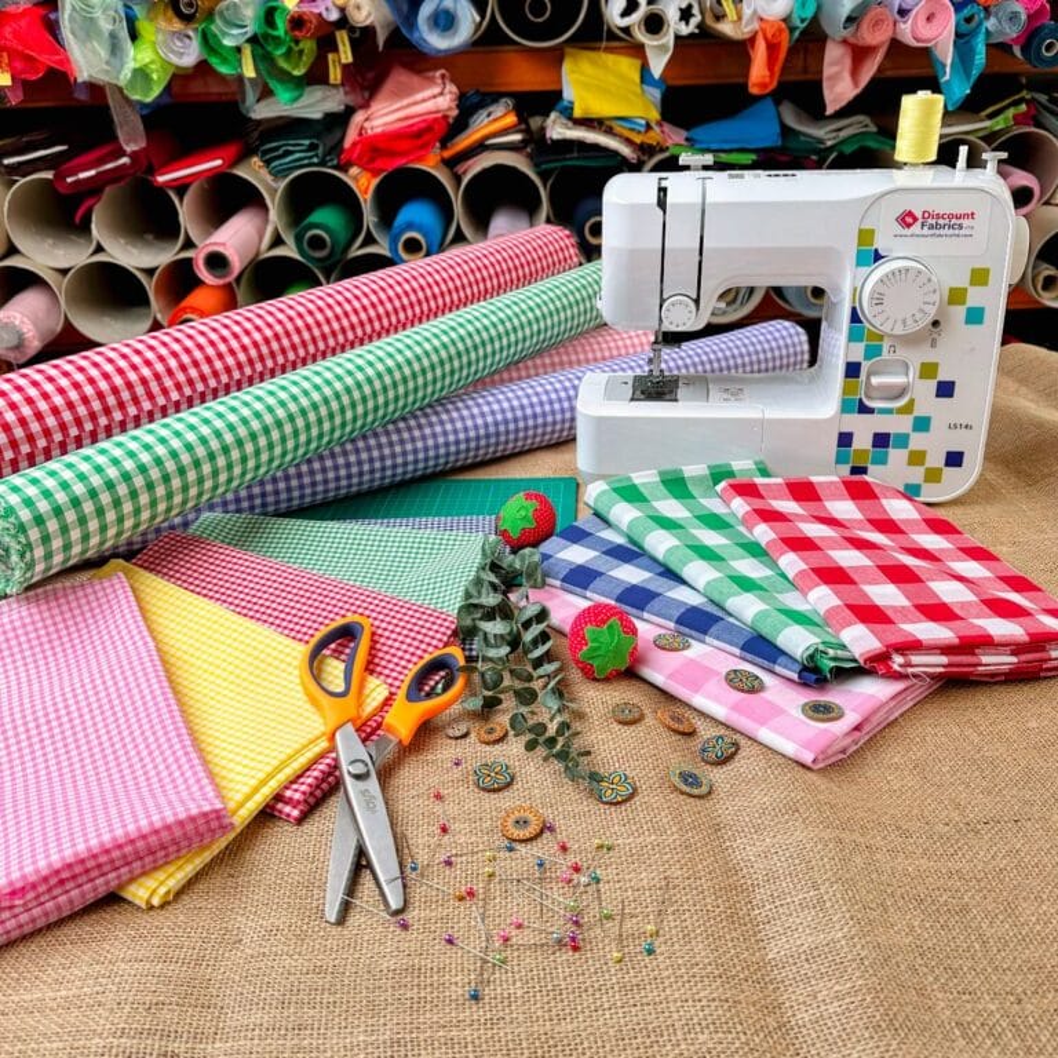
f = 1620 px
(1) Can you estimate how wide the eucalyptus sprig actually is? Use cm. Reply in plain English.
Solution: That'd be about 6.4 centimeters.
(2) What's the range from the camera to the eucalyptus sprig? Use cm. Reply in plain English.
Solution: About 117.4 centimeters from the camera.
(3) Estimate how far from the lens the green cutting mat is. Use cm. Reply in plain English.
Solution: 144.9 centimeters or so.
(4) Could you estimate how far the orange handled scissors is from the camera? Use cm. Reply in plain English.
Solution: Around 104.5 centimeters.
